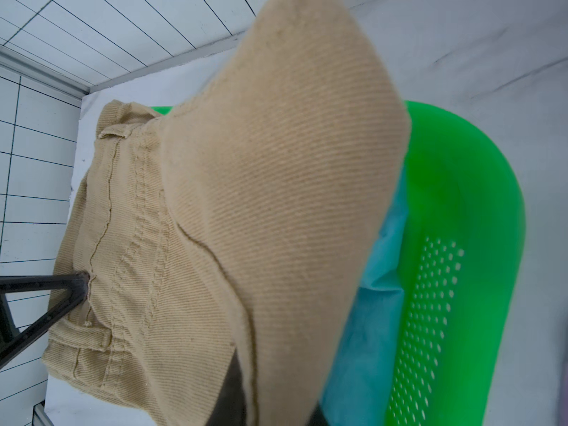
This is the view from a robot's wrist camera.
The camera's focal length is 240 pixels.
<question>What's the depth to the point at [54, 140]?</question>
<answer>It's 0.516 m away.</answer>
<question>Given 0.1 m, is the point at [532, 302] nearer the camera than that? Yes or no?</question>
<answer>No.</answer>
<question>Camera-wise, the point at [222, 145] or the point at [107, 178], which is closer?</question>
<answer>It looks like the point at [222, 145] is nearer.</answer>
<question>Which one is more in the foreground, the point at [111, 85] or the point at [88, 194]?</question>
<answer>Should be the point at [88, 194].</answer>
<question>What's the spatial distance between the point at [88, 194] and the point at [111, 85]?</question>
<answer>I'd say 0.442 m.</answer>
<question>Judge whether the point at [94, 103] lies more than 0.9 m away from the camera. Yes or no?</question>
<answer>No.</answer>
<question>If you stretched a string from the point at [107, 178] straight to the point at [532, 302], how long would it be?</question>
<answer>approx 0.326 m</answer>
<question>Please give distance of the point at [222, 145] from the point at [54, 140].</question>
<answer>About 0.684 m.</answer>
